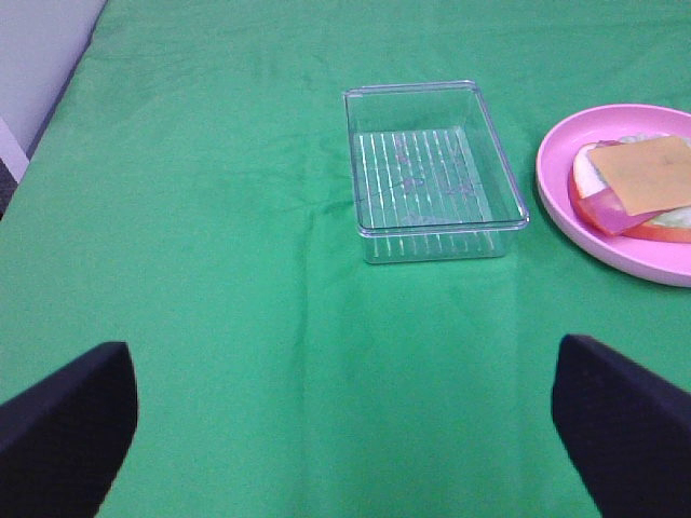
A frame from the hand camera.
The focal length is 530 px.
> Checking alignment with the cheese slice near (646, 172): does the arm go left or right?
right
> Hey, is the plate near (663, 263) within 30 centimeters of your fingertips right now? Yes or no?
no
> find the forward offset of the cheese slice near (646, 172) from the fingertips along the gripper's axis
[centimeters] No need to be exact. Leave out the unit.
36
